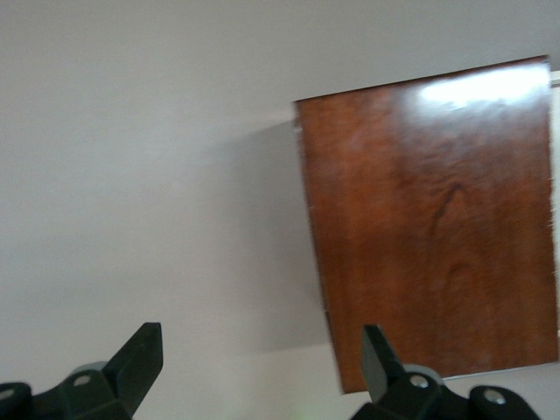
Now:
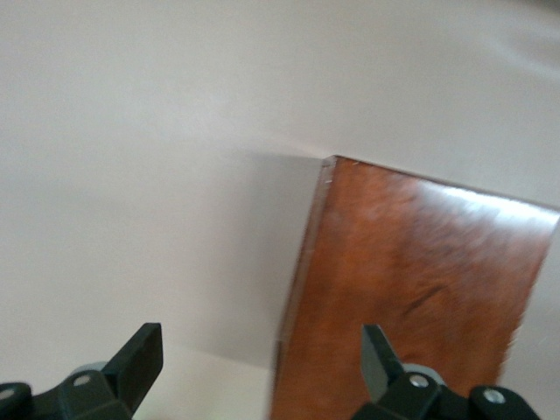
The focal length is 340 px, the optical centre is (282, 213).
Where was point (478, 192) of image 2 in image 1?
[451, 77]
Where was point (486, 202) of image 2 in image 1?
[465, 83]
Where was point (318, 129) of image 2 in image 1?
[275, 92]
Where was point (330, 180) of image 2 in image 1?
[300, 129]
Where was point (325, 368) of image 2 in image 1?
[377, 315]
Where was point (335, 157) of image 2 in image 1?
[296, 104]
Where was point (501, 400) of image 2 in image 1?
on the gripper
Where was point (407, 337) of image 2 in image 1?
[443, 250]
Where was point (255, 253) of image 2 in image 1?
[269, 238]
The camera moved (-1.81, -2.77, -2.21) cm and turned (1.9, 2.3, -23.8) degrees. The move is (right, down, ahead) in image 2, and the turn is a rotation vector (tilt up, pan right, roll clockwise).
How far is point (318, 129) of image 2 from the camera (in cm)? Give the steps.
In image 1: (275, 92)
Lens distortion: small
Without the rotation = (275, 92) rotated by (-1.9, -2.3, 23.8) degrees = (308, 109)
Disparity in y = 109 - 129 = -20 px
Pixels from centre = 109 - 213 = -104 px
Depth = (focal length × move down - pixels from centre × move ahead) / disparity = (340 × (-2.77) - (-104) × (-2.21)) / (-20) = (-941.8 - 229.84) / (-20) = -1171.64 / (-20) = 58.6 cm
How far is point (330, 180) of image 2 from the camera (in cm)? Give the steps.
In image 1: (300, 129)
Lens distortion: small
Without the rotation = (300, 129) rotated by (-1.9, -2.3, 23.8) degrees = (316, 152)
Disparity in y = 152 - 180 = -28 px
Pixels from centre = 152 - 213 = -61 px
Depth = (focal length × move down - pixels from centre × move ahead) / disparity = (340 × (-2.77) - (-61) × (-2.21)) / (-28) = (-941.8 - 134.81) / (-28) = -1076.61 / (-28) = 38.5 cm
